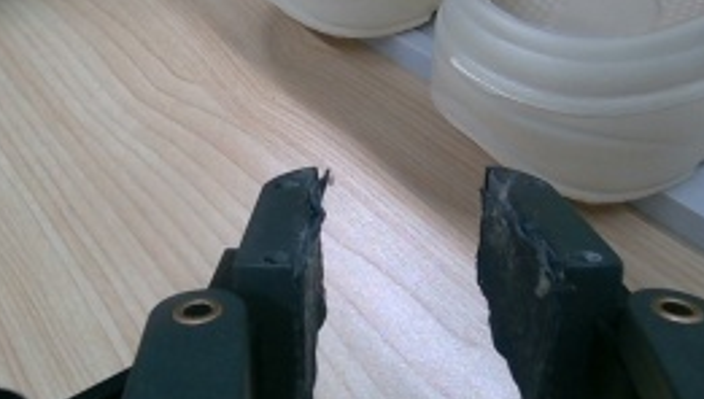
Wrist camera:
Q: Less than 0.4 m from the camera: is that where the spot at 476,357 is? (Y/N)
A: Y
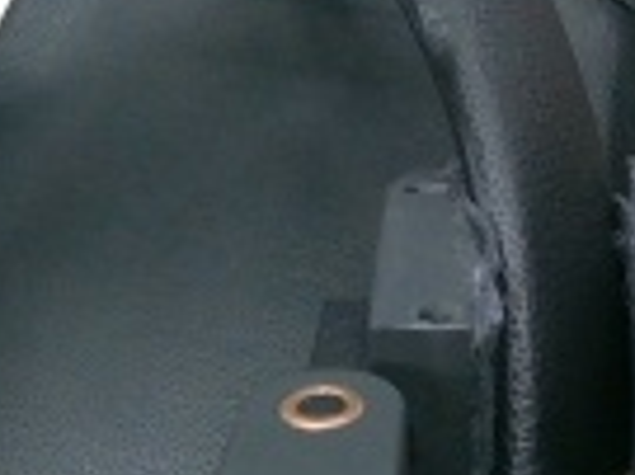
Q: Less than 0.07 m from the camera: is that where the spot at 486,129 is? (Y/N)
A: N
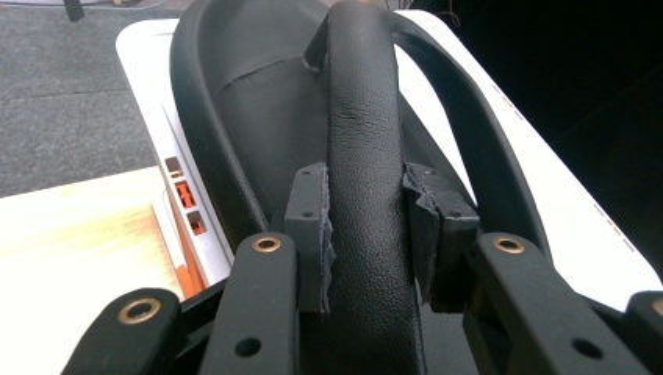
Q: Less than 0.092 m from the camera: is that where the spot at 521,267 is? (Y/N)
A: Y
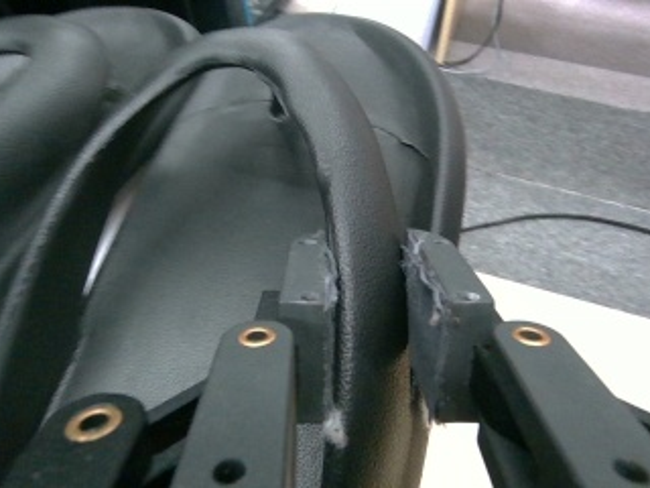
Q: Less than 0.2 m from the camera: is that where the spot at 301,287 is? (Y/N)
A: Y
